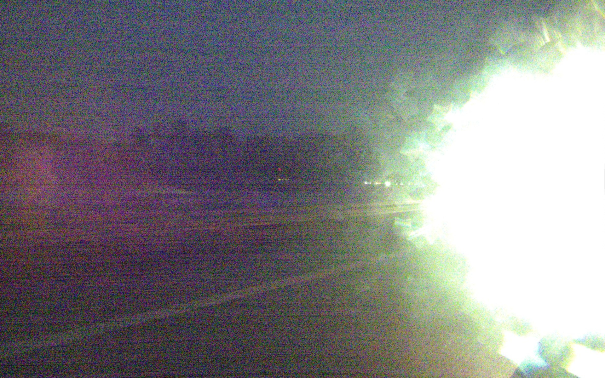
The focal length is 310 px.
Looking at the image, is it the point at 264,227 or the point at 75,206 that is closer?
the point at 264,227

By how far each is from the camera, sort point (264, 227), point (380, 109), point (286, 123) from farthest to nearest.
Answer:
1. point (264, 227)
2. point (380, 109)
3. point (286, 123)

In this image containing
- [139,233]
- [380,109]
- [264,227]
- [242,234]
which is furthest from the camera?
[264,227]

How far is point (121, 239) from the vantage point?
739 centimetres

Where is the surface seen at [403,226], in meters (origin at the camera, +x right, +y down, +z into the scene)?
(4.25, 1.58, 12.65)

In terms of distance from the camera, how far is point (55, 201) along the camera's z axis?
48427 mm

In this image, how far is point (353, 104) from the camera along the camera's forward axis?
2.35 meters

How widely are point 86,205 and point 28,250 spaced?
45.2 meters

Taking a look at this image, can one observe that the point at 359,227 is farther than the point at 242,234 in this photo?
Yes

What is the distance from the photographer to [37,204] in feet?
140

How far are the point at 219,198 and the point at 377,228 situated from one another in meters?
57.3

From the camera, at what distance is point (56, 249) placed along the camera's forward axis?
6308 millimetres

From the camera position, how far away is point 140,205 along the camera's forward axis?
46387mm

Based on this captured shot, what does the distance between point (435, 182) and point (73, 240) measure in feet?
101

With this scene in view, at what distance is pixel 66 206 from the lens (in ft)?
135

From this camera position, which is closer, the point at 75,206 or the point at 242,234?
the point at 242,234

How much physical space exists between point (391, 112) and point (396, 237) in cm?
810

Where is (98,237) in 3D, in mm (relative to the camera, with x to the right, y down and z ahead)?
(-4365, 1084, 6835)

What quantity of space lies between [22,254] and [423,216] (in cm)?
1559

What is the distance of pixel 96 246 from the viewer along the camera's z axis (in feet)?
23.1

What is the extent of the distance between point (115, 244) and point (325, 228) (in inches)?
255

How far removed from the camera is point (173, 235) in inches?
313

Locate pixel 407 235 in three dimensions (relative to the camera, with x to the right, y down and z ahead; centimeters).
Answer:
(358, 158, 1025)
